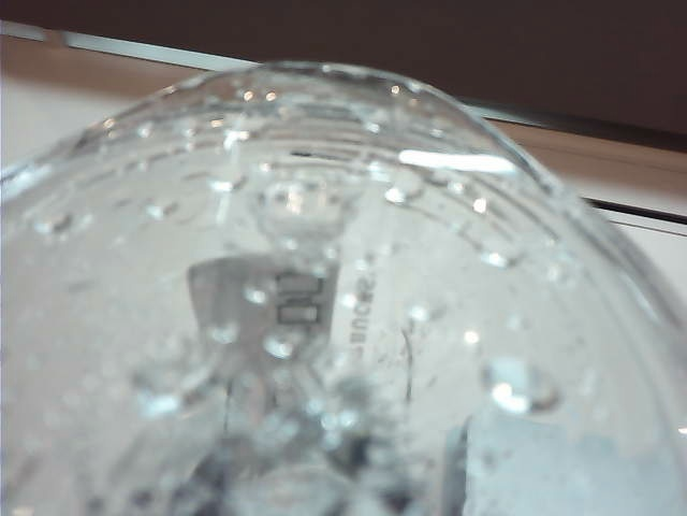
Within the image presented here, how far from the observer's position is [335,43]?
483 mm

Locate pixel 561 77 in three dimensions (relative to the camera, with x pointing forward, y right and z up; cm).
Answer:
(46.0, 19.7, 17.0)

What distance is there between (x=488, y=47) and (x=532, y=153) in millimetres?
106

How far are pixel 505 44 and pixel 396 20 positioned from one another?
102 millimetres

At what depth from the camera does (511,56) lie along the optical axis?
1.497 ft

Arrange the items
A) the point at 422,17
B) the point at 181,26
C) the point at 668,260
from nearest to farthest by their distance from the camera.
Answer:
the point at 668,260, the point at 422,17, the point at 181,26

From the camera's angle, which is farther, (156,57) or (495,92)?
(156,57)

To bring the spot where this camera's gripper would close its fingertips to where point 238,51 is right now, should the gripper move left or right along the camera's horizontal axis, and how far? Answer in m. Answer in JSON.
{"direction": "left", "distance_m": 0.109}

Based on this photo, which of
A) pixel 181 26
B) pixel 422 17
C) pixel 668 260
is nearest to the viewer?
pixel 668 260

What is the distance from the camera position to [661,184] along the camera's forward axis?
436 mm

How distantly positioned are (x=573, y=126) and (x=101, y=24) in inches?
19.91

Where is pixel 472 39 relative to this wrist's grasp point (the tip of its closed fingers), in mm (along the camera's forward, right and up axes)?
(358, 120, 241)

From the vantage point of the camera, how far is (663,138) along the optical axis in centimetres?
48.0

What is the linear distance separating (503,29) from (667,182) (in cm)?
20.1

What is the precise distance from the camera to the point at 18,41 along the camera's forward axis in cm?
56.8

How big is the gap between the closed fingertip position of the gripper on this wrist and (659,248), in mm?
358

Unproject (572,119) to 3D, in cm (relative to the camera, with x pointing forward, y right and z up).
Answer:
(48.7, 21.9, 13.9)

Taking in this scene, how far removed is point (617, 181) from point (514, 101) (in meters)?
0.12

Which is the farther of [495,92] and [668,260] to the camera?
[495,92]

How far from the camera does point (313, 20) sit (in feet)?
1.55

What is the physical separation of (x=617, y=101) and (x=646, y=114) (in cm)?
3.2

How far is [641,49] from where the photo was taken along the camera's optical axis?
0.43 meters

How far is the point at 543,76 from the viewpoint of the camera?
1.519ft

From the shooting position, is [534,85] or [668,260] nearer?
[668,260]

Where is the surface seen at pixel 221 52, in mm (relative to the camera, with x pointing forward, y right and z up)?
(515, -138, 218)

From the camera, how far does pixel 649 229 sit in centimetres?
37.9
